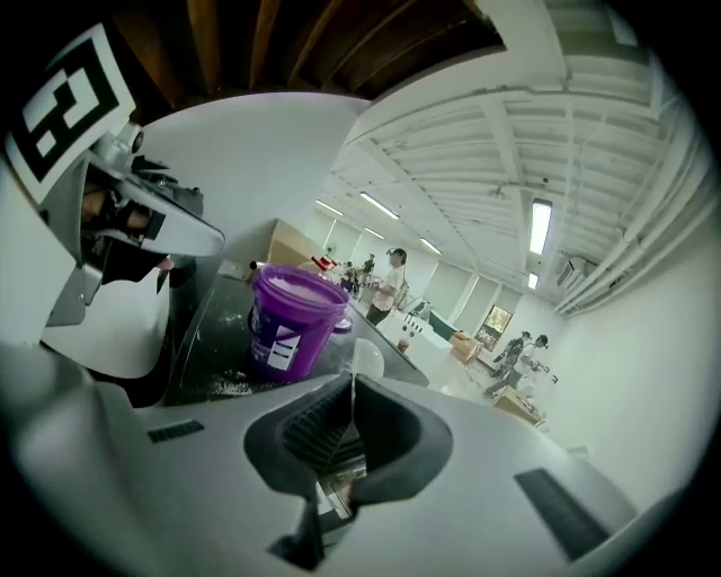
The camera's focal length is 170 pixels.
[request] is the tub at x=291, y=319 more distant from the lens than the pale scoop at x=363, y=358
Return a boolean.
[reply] true
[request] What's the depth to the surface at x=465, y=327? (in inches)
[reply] 179.4 inches
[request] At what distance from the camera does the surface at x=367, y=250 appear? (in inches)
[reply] 203.4 inches
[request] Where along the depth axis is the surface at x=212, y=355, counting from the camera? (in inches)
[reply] 9.0 inches
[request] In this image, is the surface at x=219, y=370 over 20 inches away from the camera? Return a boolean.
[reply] false
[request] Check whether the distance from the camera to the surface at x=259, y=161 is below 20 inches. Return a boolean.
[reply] false
